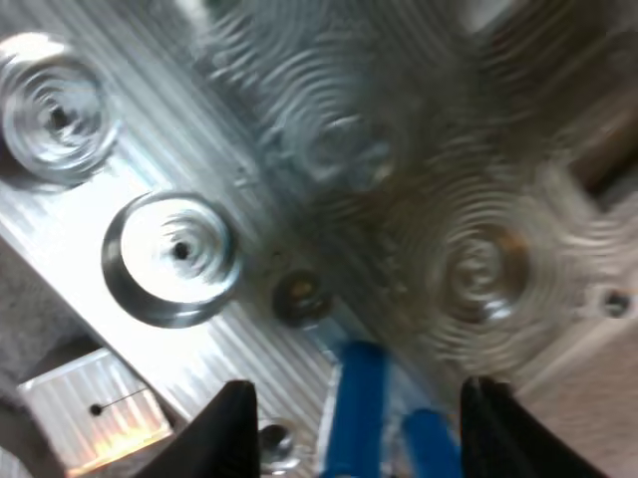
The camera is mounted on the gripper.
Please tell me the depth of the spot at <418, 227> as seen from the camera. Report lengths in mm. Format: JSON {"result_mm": 180}
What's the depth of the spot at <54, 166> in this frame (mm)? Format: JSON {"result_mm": 169}
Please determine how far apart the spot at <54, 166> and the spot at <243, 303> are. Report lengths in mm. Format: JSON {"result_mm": 65}
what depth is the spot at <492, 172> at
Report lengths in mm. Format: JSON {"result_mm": 178}
